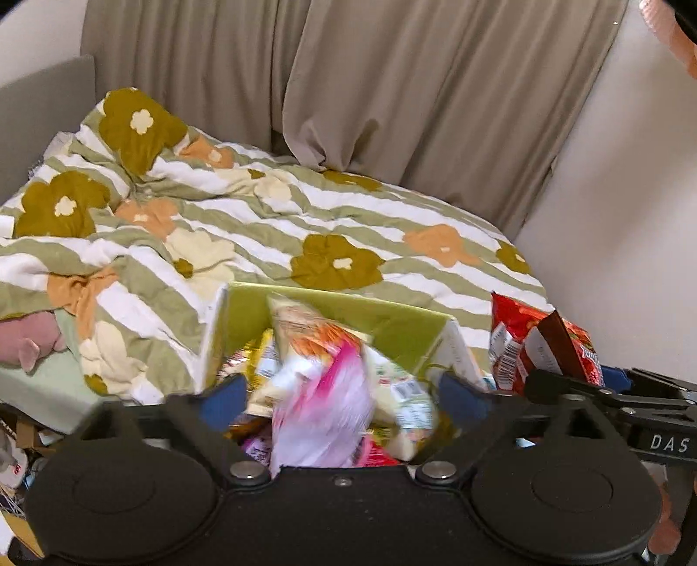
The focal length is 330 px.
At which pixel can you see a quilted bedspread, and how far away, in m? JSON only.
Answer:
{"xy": [262, 227], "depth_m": 0.838}

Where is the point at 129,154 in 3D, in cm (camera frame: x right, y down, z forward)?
(-63.8, -44.0, 73.7)

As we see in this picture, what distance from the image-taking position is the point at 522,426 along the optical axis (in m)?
0.08

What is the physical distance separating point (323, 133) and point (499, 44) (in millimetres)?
840

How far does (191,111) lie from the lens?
3.515 ft

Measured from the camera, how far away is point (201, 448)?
0.07 metres

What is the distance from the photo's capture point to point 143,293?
0.54 meters

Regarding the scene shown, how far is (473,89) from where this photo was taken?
1.05m

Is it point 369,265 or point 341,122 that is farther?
point 341,122

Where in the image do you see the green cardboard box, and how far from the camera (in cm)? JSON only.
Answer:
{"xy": [392, 327], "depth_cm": 34.9}

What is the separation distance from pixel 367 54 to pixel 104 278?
1.09 meters

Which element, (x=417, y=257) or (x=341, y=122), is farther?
(x=341, y=122)

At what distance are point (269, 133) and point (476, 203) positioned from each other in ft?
3.28

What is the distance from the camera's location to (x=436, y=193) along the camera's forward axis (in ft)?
4.65

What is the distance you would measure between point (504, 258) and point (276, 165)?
3.055 feet

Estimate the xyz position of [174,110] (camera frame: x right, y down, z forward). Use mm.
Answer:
(-706, -801, 1047)

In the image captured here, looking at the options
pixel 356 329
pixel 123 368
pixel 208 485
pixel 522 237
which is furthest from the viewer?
pixel 522 237

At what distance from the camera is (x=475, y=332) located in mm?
829

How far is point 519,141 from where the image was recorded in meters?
1.18

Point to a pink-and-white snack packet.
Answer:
[325,414]
